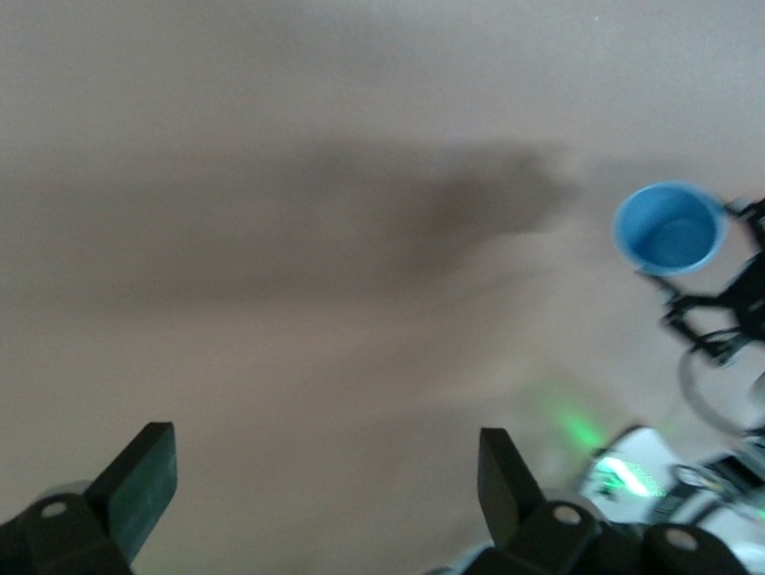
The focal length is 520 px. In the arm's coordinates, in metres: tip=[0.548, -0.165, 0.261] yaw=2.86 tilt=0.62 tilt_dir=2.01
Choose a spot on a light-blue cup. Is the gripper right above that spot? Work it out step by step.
Light-blue cup: at (677, 211)
Where the gripper would land: (184, 176)
Error right in the image ≈ 0.412 m
Error up in the image ≈ -0.074 m
Image right, in the arm's axes = (cos(yaw), sin(yaw)) = (cos(2.86), sin(2.86)) = (-0.961, 0.278)
Image up, in the arm's axes = (-sin(yaw), cos(yaw)) = (-0.278, -0.961)
Move = error right × image right + error up × image up = 0.412 × (-0.961, 0.278) + (-0.074) × (-0.278, -0.961) = (-0.375, 0.186) m
Target = tip + move = (0.548, -0.165) + (-0.375, 0.186) = (0.173, 0.021) m
Distance to move = √((-0.375)² + 0.186²) = 0.419 m
Lined up (within 0.02 m)? 0.419 ≥ 0.02, so no
